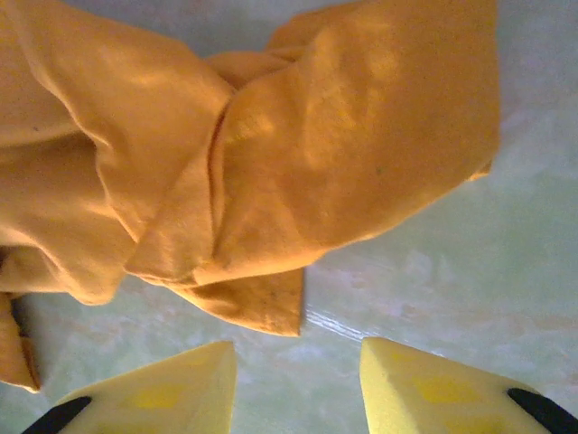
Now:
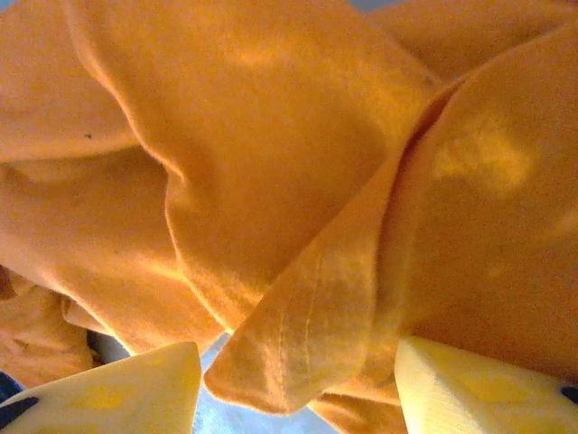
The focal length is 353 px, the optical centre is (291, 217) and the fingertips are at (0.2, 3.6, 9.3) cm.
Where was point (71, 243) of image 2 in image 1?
[25, 200]
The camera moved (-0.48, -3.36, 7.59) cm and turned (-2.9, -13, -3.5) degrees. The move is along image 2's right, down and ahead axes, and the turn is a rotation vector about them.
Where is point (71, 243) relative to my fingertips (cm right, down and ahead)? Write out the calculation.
In image 1: (25, 200)
Lens distortion: small
Corrected for the turn = (25, 200) rotated by (2.9, 13, 3.5) degrees = (135, 173)
Shift in y = 173 - 243 = -70 px
Pixels from centre = 173 - 217 = -44 px
Depth = (focal length * move down - pixels from centre * move ahead) / shift = (353 * (-3.36) - (-44) * 7.59) / (-70) = (-1186.08 - (-333.96)) / (-70) = -852.12 / (-70) = 12.2 cm
Right of the camera = (x - centre x) * depth / focal length = (71 - 291) * 12.2 / 353 = -7.6 cm
Down from the camera = (y - centre y) * depth / focal length = (243 - 217) * 12.2 / 353 = 0.9 cm
Offset = (right, down, depth) - fingertips = (-7.6, 0.9, 12.2) - (0.2, 3.6, 9.3) = (-7.8, -2.7, 2.9) cm
Is that point where the fingertips would close? no
